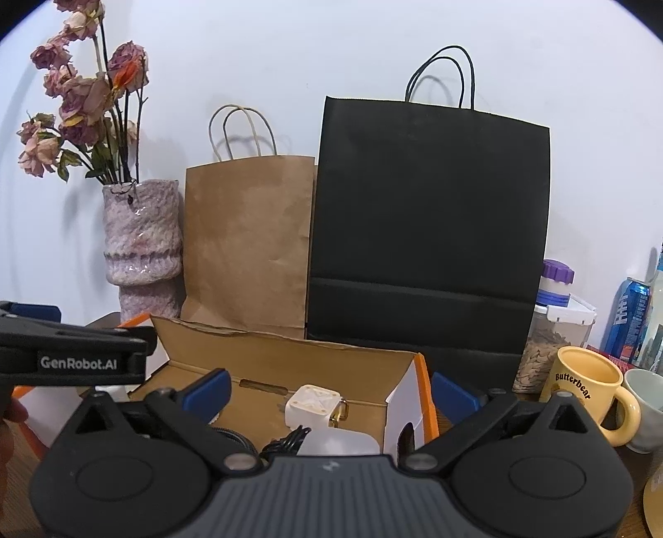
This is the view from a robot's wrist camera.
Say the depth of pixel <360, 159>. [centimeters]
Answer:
29.2cm
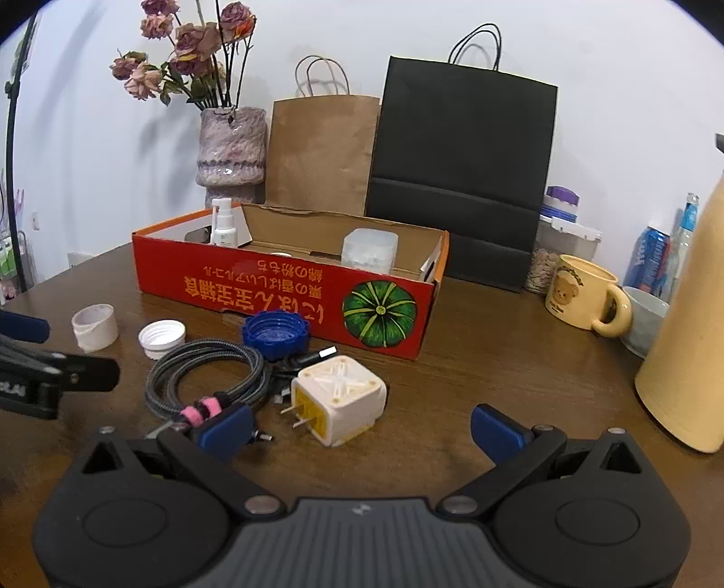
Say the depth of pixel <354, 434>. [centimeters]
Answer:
19.8cm
